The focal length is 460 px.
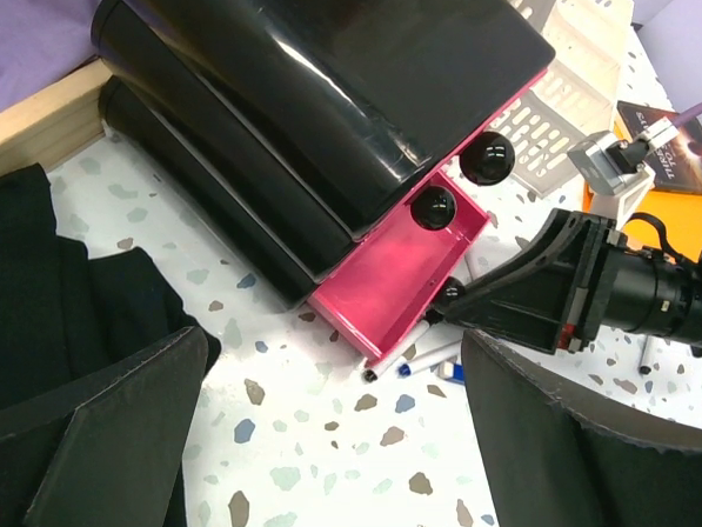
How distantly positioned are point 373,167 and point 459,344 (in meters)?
0.230

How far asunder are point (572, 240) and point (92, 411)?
0.295m

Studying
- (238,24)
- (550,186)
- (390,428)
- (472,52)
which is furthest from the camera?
(550,186)

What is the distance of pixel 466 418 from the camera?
0.361 metres

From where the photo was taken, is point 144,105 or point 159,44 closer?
point 159,44

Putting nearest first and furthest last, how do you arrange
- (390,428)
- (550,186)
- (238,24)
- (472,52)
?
(238,24)
(472,52)
(390,428)
(550,186)

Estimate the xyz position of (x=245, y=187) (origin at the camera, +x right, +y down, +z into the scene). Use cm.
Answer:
(-5.9, -4.2, 25.6)

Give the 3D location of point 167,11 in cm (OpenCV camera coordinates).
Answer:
(-8.3, -11.5, 20.8)

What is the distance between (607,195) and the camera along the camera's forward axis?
1.028 feet

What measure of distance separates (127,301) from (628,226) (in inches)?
21.41

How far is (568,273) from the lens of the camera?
0.309 metres

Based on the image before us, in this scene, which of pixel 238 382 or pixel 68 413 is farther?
pixel 238 382

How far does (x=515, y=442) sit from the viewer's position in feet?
0.330

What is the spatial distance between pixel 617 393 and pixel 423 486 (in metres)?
0.235

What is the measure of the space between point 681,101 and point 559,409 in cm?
91.7

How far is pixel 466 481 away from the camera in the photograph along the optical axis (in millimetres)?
339

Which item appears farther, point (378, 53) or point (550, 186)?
point (550, 186)

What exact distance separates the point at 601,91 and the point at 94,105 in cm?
47.1

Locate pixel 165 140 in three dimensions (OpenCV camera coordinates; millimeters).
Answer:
(-121, -80, 298)

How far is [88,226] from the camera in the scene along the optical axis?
30.8 centimetres

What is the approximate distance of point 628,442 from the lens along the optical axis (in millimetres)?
63

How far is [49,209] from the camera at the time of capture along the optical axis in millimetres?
270

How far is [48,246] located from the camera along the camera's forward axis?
23.9 cm
